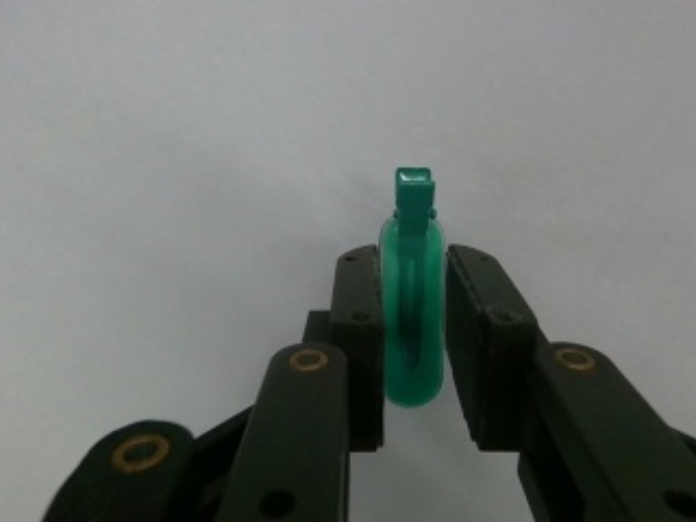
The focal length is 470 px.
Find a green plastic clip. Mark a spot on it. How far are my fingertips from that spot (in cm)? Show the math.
Where the fingertips would meet: pixel (412, 297), depth ≈ 11.2 cm
Green plastic clip: pixel (412, 233), depth ≈ 9.5 cm
Forward = object depth − fingertip depth = 9.5 − 11.2 = -1.7 cm
Right of the fingertips ≈ -0.1 cm
Down from the fingertips ≈ -1.4 cm
Total distance = √(forward² + right² + down²) = √((-1.7)² + (-0.1)² + (-1.4)²) = 2.2 cm
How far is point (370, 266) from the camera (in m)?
0.096
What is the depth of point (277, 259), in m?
0.136
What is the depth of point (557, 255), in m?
0.132
